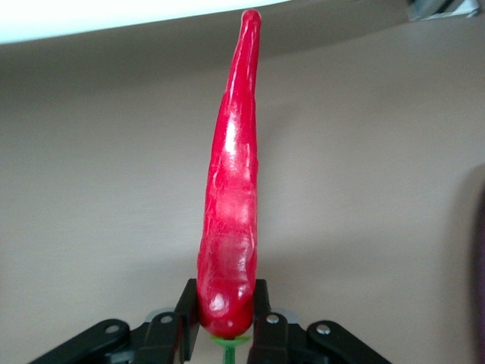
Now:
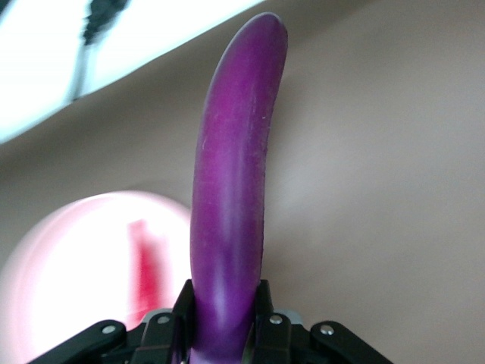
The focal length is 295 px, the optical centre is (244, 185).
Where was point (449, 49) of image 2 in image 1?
[304, 139]
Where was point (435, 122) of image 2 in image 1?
[260, 213]
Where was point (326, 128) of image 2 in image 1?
[141, 183]
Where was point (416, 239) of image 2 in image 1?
hidden
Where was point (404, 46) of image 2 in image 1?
[258, 120]
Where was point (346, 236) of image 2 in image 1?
[113, 315]
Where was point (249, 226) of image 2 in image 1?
moved
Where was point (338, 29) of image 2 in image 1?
[197, 80]
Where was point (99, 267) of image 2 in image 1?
out of view
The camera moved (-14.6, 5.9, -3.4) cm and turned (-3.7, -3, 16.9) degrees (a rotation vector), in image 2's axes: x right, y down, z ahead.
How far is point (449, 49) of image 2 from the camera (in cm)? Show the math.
Match in image 1: (304, 139)
Lens distortion: small
With the camera's turn undone = (304, 139) rotated by (3.7, 3, -16.9) degrees = (302, 101)
Parallax in x = 302 - 449 = -147 px
Pixels from centre = 302 - 244 = 58 px
Depth = (focal length × move right - pixels from centre × move ahead) / parallax = (295 × (-14.6) - 58 × (-3.4)) / (-147) = (-4307 - (-197.2)) / (-147) = -4109.8 / (-147) = 28.0 cm
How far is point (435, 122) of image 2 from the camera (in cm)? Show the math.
Match in image 1: (260, 213)
Lens distortion: small
With the camera's turn undone = (260, 213) rotated by (3.7, 3, -16.9) degrees = (280, 186)
Parallax in x = 280 - 435 = -155 px
Pixels from centre = 280 - 244 = 36 px
Depth = (focal length × move right - pixels from centre × move ahead) / parallax = (295 × (-14.6) - 36 × (-3.4)) / (-155) = (-4307 - (-122.4)) / (-155) = -4184.6 / (-155) = 27.0 cm
